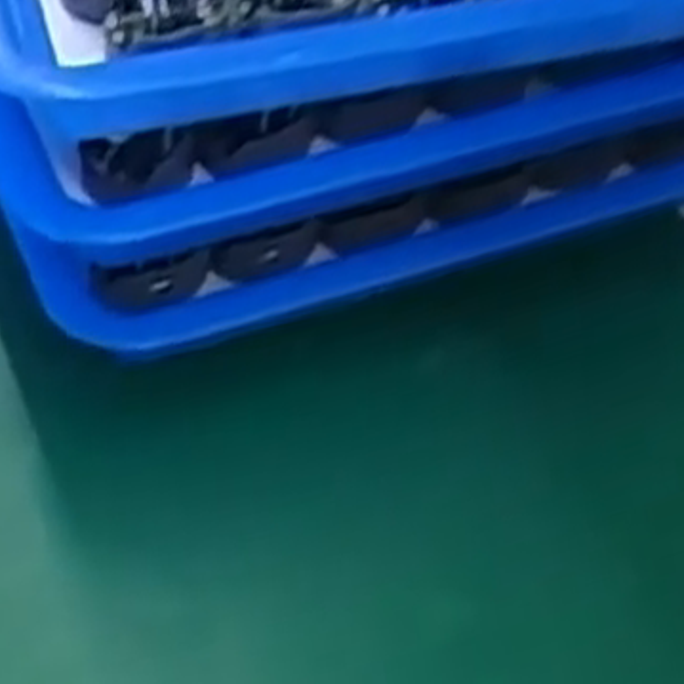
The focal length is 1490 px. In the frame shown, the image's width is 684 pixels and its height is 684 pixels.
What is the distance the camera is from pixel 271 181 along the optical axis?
0.310m

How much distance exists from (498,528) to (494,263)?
3.09 inches

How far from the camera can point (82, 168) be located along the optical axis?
325 millimetres

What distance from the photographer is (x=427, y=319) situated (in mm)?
366

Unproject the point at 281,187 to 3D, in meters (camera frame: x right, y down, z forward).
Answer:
(-0.013, -0.032, 0.311)

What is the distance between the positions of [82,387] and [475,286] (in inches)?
4.01

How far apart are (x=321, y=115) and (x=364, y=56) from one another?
42 mm

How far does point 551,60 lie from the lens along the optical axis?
331 millimetres

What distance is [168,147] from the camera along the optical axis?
0.330 meters

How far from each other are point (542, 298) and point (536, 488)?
5.6cm

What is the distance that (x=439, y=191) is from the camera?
365mm

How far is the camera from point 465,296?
0.373 meters

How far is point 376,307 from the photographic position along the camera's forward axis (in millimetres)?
365

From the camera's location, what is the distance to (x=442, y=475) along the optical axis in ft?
1.116

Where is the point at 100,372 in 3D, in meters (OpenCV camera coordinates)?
(-0.056, 0.007, 0.342)

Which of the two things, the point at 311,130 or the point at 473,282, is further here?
the point at 473,282

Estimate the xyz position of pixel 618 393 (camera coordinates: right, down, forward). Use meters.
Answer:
(0.065, 0.012, 0.358)

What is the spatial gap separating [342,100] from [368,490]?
87mm

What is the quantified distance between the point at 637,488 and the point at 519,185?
0.263 ft

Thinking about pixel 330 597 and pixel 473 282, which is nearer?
pixel 330 597

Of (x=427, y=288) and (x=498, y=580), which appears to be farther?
(x=427, y=288)
